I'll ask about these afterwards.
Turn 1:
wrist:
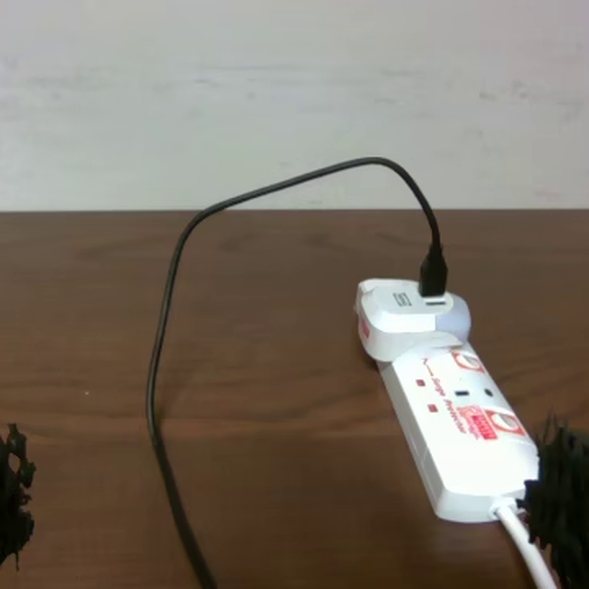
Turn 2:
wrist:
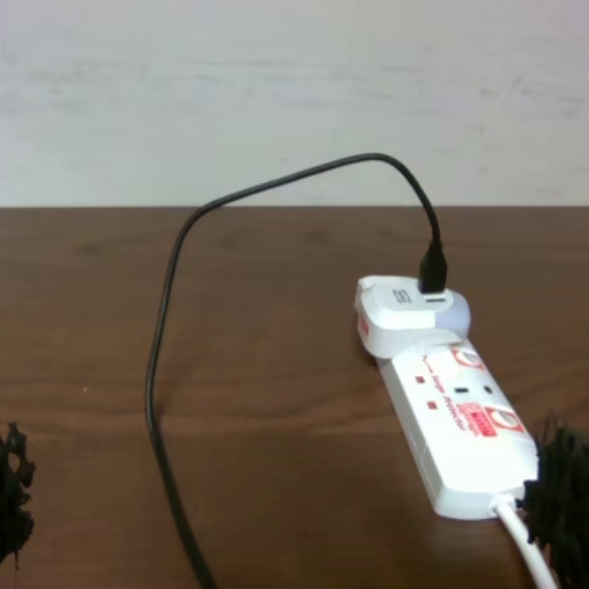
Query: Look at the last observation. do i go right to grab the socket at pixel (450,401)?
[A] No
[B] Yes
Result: B
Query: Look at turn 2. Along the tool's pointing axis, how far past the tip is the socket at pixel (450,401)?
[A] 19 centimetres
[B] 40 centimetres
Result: A
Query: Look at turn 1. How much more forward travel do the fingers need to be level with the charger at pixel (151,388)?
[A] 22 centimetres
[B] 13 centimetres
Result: A
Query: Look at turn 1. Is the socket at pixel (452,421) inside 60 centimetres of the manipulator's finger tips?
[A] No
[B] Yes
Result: B
